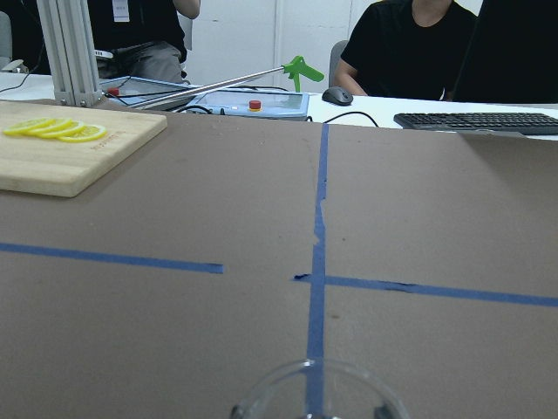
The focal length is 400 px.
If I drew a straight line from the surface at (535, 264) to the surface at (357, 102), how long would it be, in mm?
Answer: 962 millimeters
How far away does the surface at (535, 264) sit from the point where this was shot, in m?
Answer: 0.330 meters
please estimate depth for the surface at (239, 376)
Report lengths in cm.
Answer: 22.1 centimeters
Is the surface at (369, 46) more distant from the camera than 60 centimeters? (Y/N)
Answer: Y
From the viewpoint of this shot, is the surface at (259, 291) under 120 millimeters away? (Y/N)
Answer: N
